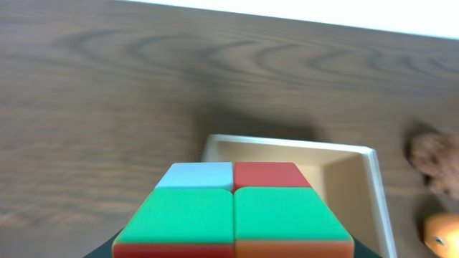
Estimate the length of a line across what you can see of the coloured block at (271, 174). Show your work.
Real size ~ 2.5 cm
Endpoints: (234, 176), (300, 173)
Size in pixels = sqrt((300 - 234)**2 + (176 - 173)**2) = 66 px
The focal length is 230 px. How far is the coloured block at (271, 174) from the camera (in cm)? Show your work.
Depth = focal length * real size / size in pixels = 230 * 2.5 / 66 = 8.7 cm
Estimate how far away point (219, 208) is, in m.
0.065
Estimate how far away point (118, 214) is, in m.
0.280
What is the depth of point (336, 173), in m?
0.306
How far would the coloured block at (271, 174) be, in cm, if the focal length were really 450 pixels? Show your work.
Depth = focal length * real size / size in pixels = 450 * 2.5 / 66 = 17.0 cm
